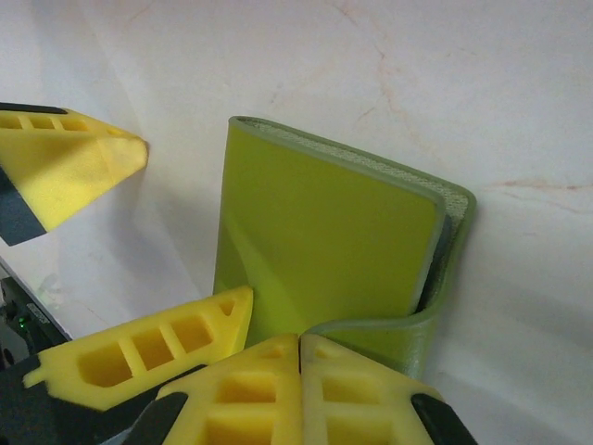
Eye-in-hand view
Q: farther from camera: the spot at pixel (475, 21) than the spot at pixel (31, 26)? Return a boolean.
A: false
Q: How far is the spot at pixel (234, 71) away from the spot at pixel (475, 21)? Use centimetres. Leave out the unit.
A: 7.9
Q: Is the spot at pixel (234, 71) more in the foreground than the spot at pixel (339, 247)? Return a boolean.
A: false
Q: How far off is the spot at pixel (41, 135) from whoever took this picture? Use centimetres. Leave out the unit.
A: 14.5
Q: Determine the distance from the spot at pixel (185, 208) to the spot at pixel (41, 135). Use centimetres. Leave out the unit.
A: 6.3
